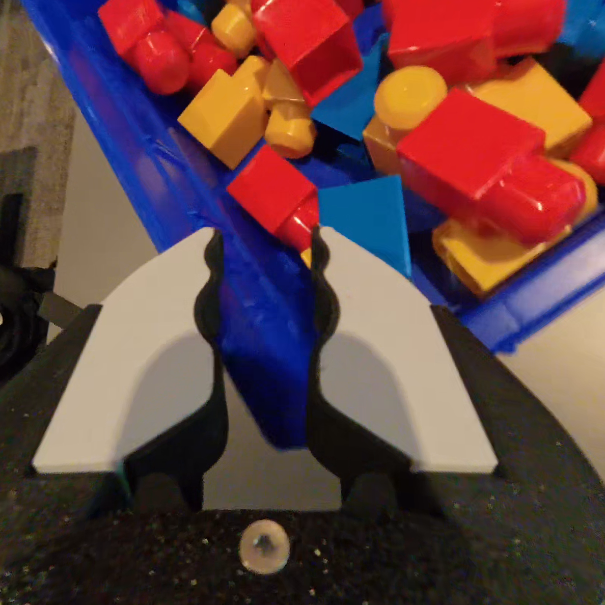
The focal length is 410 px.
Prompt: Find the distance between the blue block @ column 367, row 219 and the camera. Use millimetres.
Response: Approximately 145mm

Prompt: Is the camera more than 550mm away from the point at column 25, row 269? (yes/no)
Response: Yes

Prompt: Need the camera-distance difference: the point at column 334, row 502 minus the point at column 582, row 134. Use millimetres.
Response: Approximately 54mm

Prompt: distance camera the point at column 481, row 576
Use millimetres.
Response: Approximately 53mm

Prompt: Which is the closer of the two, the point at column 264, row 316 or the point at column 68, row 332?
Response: The point at column 68, row 332

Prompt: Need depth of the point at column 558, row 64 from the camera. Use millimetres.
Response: Approximately 165mm

